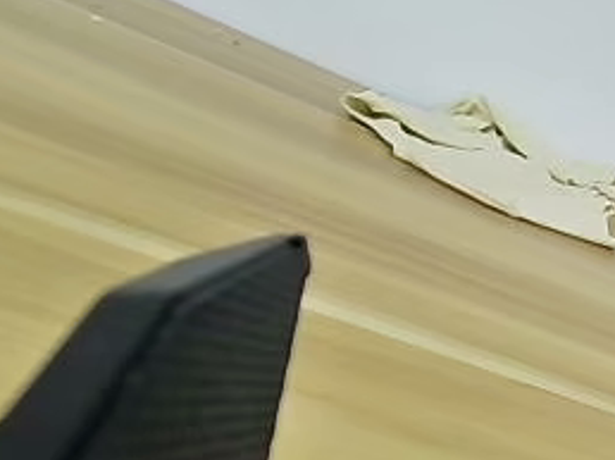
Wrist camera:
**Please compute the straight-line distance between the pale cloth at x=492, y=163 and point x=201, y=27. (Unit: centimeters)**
24.4

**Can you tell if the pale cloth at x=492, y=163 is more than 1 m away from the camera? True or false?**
false

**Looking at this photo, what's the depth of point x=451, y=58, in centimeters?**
59.1

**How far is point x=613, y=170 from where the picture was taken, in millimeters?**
614

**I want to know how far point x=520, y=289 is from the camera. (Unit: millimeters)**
385

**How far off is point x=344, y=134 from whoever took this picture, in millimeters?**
510

